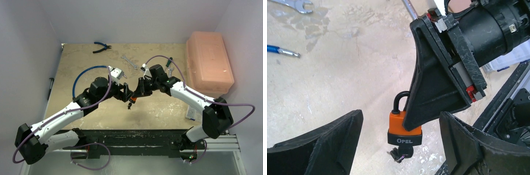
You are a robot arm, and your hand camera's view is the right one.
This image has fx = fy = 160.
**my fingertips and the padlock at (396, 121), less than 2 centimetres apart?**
nope

